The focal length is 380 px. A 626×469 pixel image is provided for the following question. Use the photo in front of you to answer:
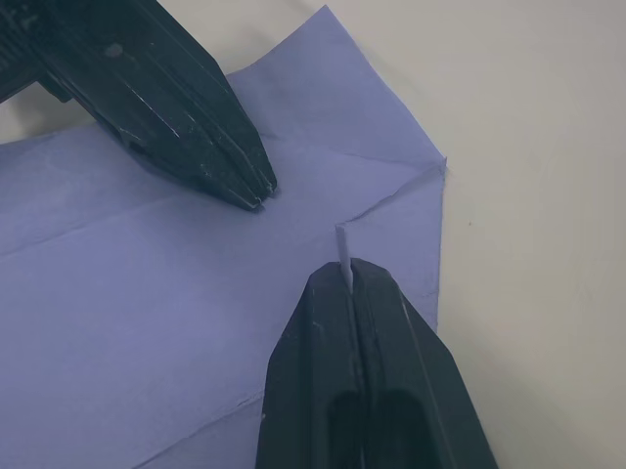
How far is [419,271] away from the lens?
102 mm

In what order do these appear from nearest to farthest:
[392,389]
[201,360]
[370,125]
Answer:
[392,389], [201,360], [370,125]

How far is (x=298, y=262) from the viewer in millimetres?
100

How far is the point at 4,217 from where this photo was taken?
102 mm

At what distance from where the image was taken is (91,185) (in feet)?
0.348

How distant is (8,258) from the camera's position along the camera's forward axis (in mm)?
97

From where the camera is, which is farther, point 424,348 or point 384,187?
point 384,187

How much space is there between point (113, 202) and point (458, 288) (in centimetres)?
9.6

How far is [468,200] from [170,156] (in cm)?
8.4

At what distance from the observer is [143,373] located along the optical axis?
84 millimetres

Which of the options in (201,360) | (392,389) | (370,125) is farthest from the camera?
(370,125)

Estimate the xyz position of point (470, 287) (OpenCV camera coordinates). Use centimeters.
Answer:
(4.2, 1.5, 10.1)

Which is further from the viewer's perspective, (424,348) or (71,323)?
(71,323)

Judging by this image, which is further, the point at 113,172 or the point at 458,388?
the point at 113,172

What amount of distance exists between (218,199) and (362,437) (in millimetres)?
71

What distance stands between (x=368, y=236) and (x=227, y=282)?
39 mm

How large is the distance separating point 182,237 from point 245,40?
0.274ft

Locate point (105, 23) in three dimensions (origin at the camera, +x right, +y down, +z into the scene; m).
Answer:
(-0.051, -0.051, 0.093)

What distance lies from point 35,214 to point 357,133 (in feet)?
0.311

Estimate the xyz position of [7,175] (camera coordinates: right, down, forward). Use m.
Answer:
(-0.088, -0.016, 0.108)

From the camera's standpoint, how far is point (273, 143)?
0.392 feet

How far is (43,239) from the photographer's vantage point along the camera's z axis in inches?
3.91

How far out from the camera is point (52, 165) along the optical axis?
10.9 centimetres
